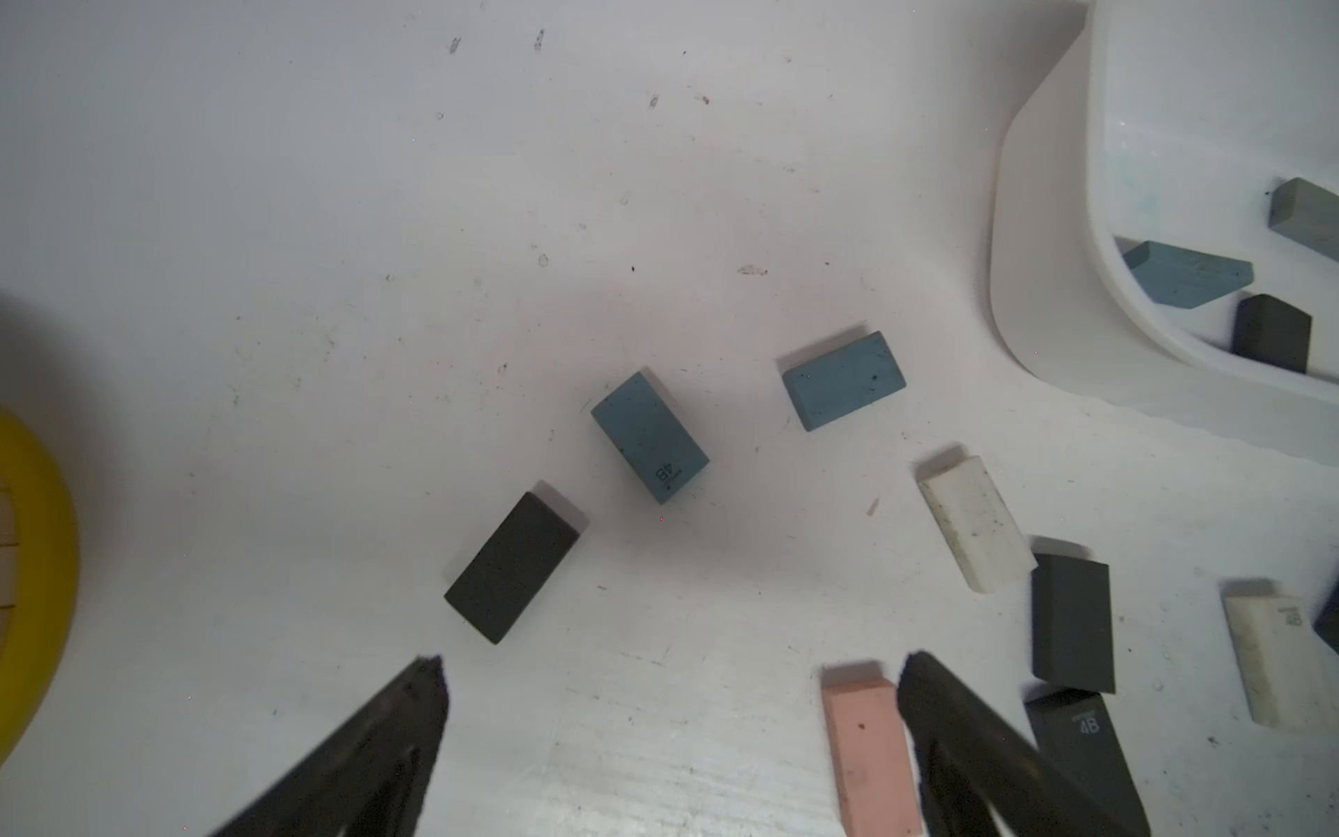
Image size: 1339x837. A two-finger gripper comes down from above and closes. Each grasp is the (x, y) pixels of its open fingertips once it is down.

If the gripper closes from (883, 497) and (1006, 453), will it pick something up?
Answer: No

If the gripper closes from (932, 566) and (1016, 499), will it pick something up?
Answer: Yes

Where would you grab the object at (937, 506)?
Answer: [[921, 550], [1017, 497]]

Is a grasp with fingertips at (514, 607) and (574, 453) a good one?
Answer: No

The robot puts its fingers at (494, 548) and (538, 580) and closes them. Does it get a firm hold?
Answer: No

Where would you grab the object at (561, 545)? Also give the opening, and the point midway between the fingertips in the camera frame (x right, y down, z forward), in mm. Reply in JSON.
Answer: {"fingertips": [[468, 520], [566, 608]], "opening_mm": 48, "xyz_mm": [-56, 54, 175]}

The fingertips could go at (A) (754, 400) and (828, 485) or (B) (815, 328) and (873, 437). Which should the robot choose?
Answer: B

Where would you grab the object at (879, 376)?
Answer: [[815, 332], [865, 437]]

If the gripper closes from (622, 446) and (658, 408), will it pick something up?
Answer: No

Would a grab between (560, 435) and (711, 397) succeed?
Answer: Yes

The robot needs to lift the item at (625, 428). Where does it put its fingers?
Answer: [[603, 480], [693, 401]]

